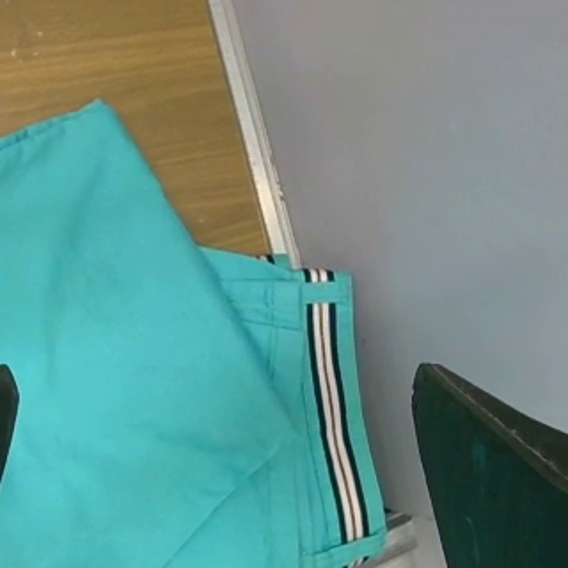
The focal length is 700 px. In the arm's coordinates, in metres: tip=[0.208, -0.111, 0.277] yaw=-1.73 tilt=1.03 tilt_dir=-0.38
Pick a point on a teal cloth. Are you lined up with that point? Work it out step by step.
Teal cloth: at (66, 375)
Where the gripper would land if lowered straight down: (70, 379)
Offset right in the picture ≈ -0.001 m
Offset up in the picture ≈ 0.002 m
Picture right, in the arm's axes = (cos(yaw), sin(yaw)) = (cos(-1.73), sin(-1.73)) = (-0.159, -0.987)
Picture up, in the arm's axes = (-sin(yaw), cos(yaw)) = (0.987, -0.159)
Move = offset right · picture right + offset up · picture up = -0.001 · (-0.159, -0.987) + 0.002 · (0.987, -0.159) = (0.002, 0.001) m
Target = tip + move = (0.208, -0.111) + (0.002, 0.001) = (0.210, -0.110) m
Length of the move = √(0.002² + 0.001²) = 0.002 m
Lined up (within 0.02 m)? 0.002 < 0.02, so yes
